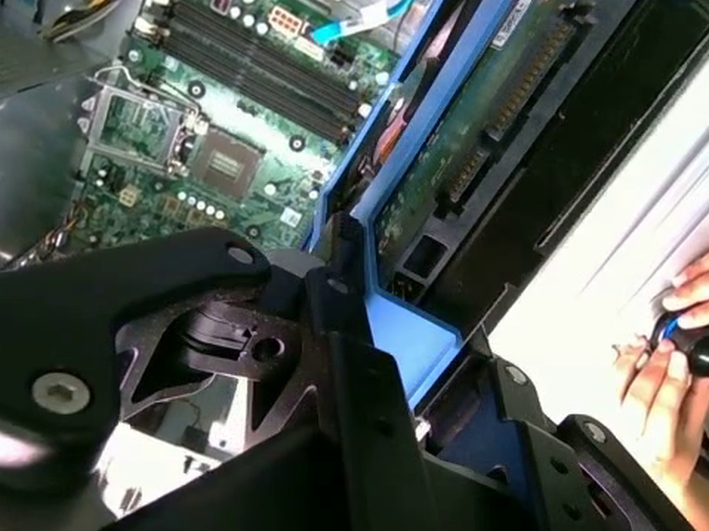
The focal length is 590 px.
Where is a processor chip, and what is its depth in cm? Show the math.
Pixel: (225, 163)
Opposite edges: (201, 151), (252, 176)
Span in pixels = sqrt((252 - 201)^2 + (176 - 151)^2) = 57 px
Actual span ≈ 3.9 cm
Distance from the camera = focal length * actual span / span in pixels = 590 * 3.9 / 57 = 40.4 cm
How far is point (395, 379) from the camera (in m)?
0.095
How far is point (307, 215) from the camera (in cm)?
43.0
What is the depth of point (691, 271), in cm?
45.2
